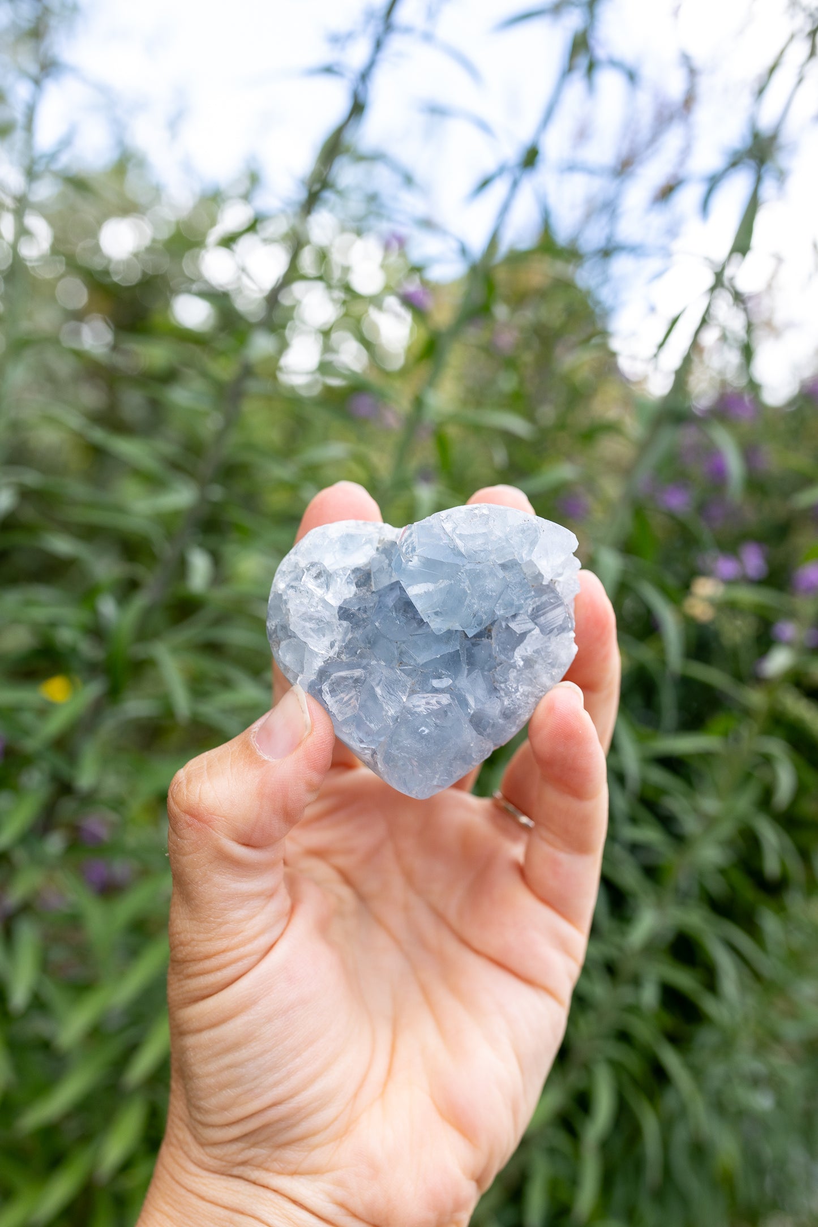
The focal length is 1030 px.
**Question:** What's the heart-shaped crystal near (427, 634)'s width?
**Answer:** ~64 millimetres

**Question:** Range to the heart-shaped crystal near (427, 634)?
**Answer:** ~219 millimetres

